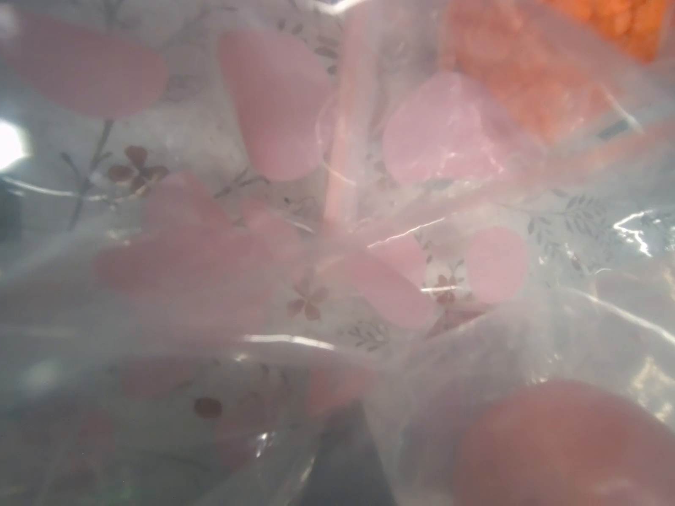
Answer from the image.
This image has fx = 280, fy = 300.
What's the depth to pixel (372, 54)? Approx. 10.9 centimetres.
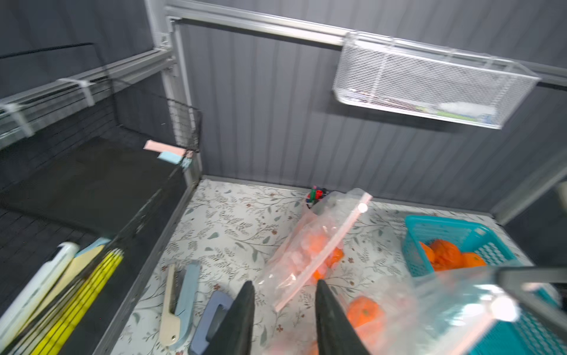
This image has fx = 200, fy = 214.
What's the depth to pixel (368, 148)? Approx. 66.0 centimetres.
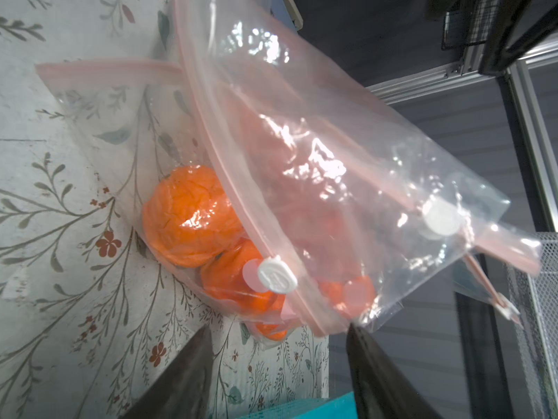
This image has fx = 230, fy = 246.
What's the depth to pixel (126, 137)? Approx. 17.2 centimetres.
